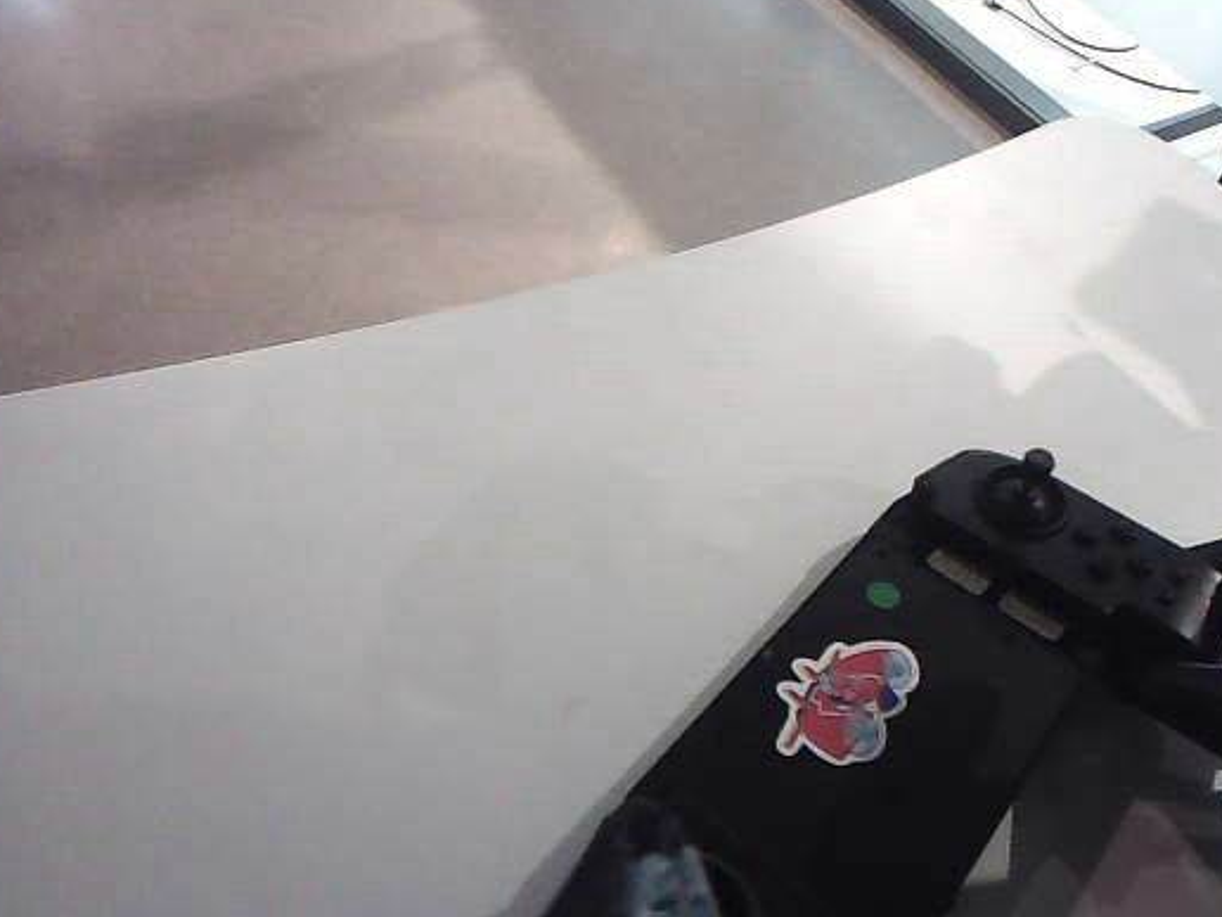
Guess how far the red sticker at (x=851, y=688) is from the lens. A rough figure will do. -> 30 centimeters.
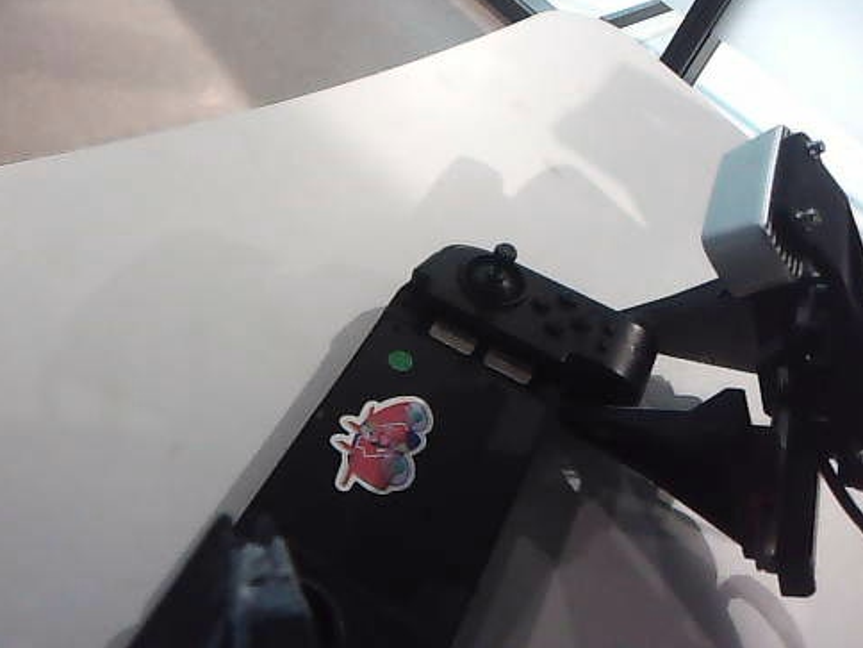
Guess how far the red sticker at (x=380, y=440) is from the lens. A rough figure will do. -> 30 centimeters.
